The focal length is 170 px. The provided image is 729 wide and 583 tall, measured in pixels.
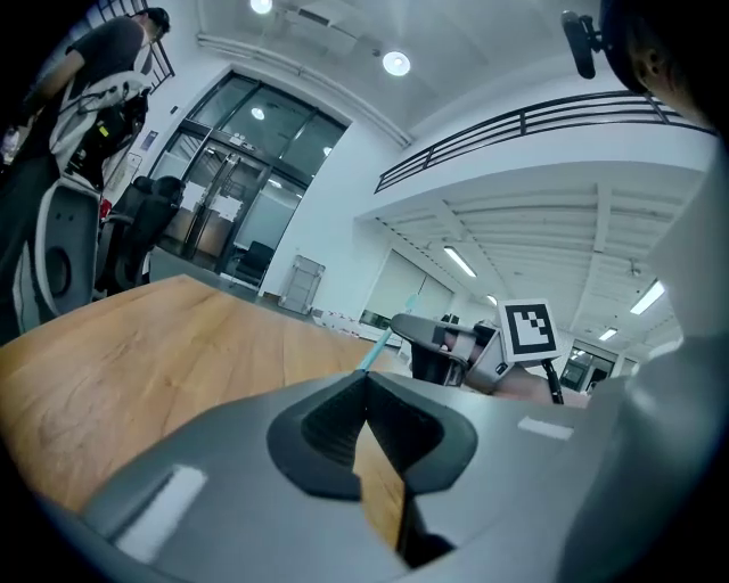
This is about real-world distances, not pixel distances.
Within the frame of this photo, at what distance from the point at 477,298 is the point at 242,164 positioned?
26.564ft

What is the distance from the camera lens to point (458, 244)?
9.764ft

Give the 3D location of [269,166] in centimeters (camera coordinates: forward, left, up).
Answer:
(291.8, 198.0, 258.8)

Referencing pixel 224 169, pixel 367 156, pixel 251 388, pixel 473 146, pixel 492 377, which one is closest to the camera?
pixel 492 377

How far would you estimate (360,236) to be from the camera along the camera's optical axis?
384.4 cm

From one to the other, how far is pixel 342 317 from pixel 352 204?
2.570 meters

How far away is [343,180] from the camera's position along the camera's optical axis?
11.104 feet

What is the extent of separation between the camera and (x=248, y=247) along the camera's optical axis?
3.187 meters

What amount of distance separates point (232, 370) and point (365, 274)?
386.8 cm

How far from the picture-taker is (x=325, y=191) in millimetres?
3281

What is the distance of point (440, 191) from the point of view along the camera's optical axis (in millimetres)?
1690

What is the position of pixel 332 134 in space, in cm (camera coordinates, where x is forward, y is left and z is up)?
(330.6, 75.1, 374.3)

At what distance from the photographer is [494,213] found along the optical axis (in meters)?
1.807

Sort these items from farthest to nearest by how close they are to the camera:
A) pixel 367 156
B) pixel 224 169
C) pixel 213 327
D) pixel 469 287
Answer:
1. pixel 469 287
2. pixel 367 156
3. pixel 224 169
4. pixel 213 327

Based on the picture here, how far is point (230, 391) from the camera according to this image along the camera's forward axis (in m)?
0.228

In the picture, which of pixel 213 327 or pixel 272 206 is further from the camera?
pixel 272 206

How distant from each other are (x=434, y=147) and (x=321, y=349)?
11.032 ft

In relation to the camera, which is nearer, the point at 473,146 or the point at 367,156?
the point at 473,146

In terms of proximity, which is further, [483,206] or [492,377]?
[483,206]

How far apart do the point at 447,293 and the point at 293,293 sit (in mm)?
5148

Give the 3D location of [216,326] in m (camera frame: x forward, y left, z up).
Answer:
(0.377, 0.394, -0.102)

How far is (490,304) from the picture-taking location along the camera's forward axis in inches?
211.69

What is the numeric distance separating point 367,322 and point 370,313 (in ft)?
0.909
